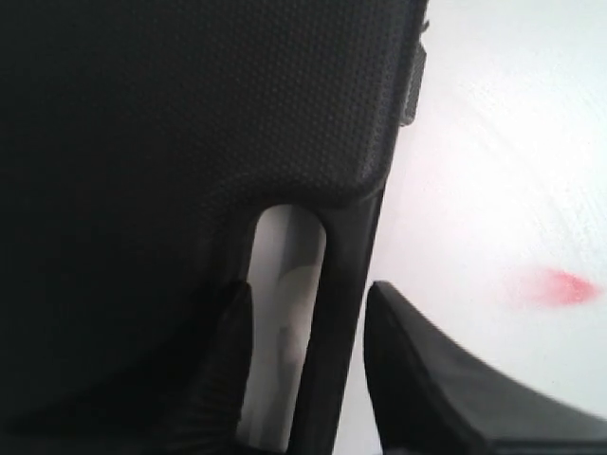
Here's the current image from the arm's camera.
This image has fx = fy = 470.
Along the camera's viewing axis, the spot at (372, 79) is 117 millimeters out.
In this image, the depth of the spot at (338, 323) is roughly 140 millimeters.
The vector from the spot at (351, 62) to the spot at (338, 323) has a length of 75 millimeters.
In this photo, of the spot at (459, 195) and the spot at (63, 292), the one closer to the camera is the spot at (63, 292).
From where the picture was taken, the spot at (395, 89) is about 119 millimeters away.
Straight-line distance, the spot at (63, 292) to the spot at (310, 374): 73 millimeters.
